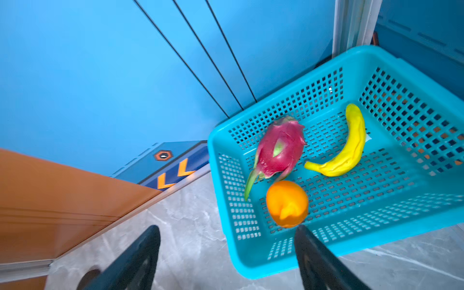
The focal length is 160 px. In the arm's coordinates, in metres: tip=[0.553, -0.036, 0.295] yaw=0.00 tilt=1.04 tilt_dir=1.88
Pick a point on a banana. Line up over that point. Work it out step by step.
Banana: at (346, 150)
Spot straight below the gripper: (291, 234)
Gap right in the picture: about 0.124 m
Gap up in the picture: about 0.125 m
Picture right, in the arm's axes = (cos(yaw), sin(yaw)) = (cos(0.00), sin(0.00)) = (1.000, 0.000)
Picture up, in the arm's axes = (-sin(yaw), cos(yaw)) = (0.000, 1.000)
Move = gap right * picture right + gap up * picture up = 0.124 * (1.000, 0.000) + 0.125 * (0.000, 1.000) = (0.124, 0.125) m
New position = tip + move = (0.553, -0.036) + (0.124, 0.125) = (0.677, 0.089) m
Distance to move = sqrt(0.124^2 + 0.125^2) = 0.176 m
Lined up before the move (within 0.02 m)? 0.176 >= 0.02, so no
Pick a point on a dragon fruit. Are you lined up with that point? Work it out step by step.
Dragon fruit: at (278, 148)
Spot straight below the gripper: (291, 234)
Gap right in the picture: about 0.014 m, ignoring height (the point only appears left of the landing spot because of the viewpoint)
Gap up in the picture: about 0.131 m
Picture right, in the arm's axes = (cos(yaw), sin(yaw)) = (cos(0.00), sin(0.00)) = (1.000, 0.000)
Picture up, in the arm's axes = (-sin(yaw), cos(yaw)) = (0.000, 1.000)
Move = gap right * picture right + gap up * picture up = 0.014 * (1.000, 0.000) + 0.131 * (0.000, 1.000) = (0.014, 0.131) m
New position = tip + move = (0.553, -0.036) + (0.014, 0.131) = (0.567, 0.095) m
Distance to move = sqrt(0.014^2 + 0.131^2) = 0.132 m
Lined up (within 0.02 m)? 0.132 >= 0.02, so no
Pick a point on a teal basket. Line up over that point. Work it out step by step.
Teal basket: at (376, 213)
Spot straight below the gripper: (291, 234)
Gap right in the picture: about 0.132 m
Gap up in the picture: about 0.024 m
Picture right, in the arm's axes = (cos(yaw), sin(yaw)) = (cos(0.00), sin(0.00)) = (1.000, 0.000)
Picture up, in the arm's axes = (-sin(yaw), cos(yaw)) = (0.000, 1.000)
Move = gap right * picture right + gap up * picture up = 0.132 * (1.000, 0.000) + 0.024 * (0.000, 1.000) = (0.132, 0.024) m
New position = tip + move = (0.553, -0.036) + (0.132, 0.024) = (0.685, -0.012) m
Distance to move = sqrt(0.132^2 + 0.024^2) = 0.134 m
Lined up before the move (within 0.02 m)? 0.134 >= 0.02, so no
